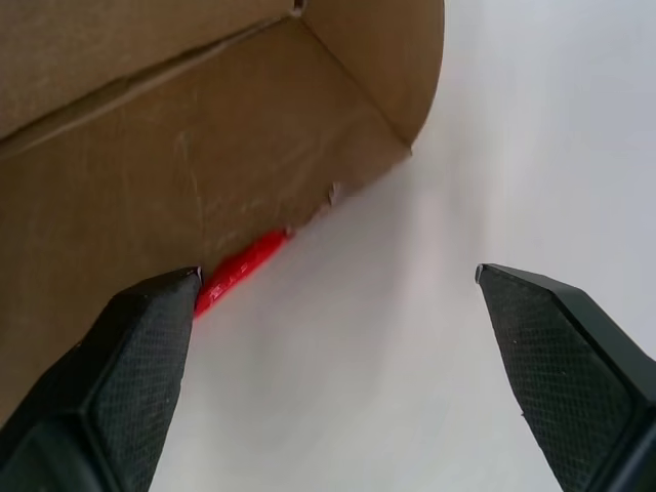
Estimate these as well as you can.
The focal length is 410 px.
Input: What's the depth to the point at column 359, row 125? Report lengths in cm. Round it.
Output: 13 centimetres or so.
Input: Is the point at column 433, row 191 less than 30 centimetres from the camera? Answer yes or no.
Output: yes
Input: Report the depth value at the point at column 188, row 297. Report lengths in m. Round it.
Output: I'd estimate 0.09 metres.
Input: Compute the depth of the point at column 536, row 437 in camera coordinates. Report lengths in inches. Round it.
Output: Roughly 3 inches.
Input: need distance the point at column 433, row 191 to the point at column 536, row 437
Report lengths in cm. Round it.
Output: It comes to 8 centimetres.
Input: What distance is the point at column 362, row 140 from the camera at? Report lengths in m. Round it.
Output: Close to 0.13 metres.
